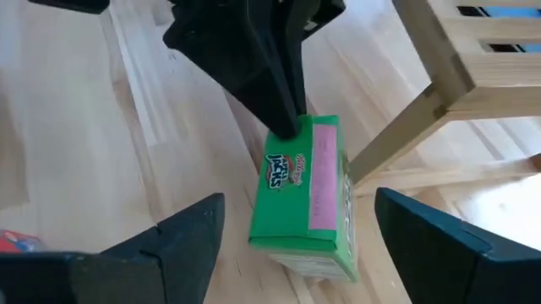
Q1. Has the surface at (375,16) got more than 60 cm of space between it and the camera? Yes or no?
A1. no

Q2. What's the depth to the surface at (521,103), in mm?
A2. The camera sees the surface at (521,103) at a depth of 133 mm.

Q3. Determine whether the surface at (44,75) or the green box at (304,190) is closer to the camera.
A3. Between the surface at (44,75) and the green box at (304,190), the one more in the foreground is the green box at (304,190).

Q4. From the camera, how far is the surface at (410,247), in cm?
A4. The distance between the lens and the surface at (410,247) is 8.2 cm.

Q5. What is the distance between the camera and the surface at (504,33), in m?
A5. The estimated depth of the surface at (504,33) from the camera is 0.134 m.

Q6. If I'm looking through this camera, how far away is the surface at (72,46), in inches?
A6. The estimated depth of the surface at (72,46) from the camera is 11.3 in.

